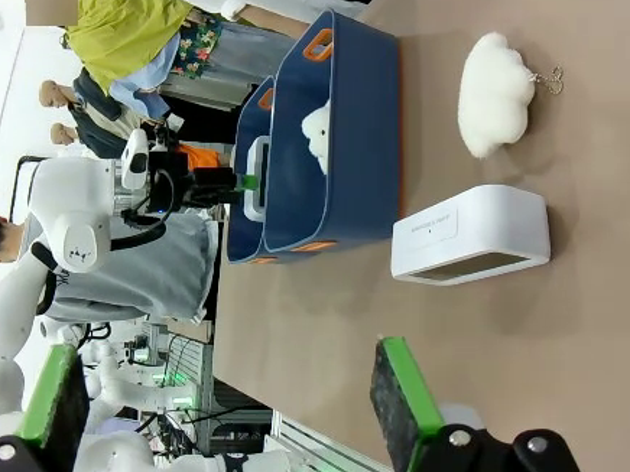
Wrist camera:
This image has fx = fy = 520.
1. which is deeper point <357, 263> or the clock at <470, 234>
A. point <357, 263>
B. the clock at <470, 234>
A
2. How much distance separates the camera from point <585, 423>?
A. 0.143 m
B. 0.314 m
B
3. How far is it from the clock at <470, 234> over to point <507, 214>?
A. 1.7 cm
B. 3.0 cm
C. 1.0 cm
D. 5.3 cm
B
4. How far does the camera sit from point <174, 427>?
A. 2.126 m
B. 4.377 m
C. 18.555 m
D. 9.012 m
A
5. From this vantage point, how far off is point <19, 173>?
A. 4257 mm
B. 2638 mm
A
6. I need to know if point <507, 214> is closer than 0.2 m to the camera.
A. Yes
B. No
B
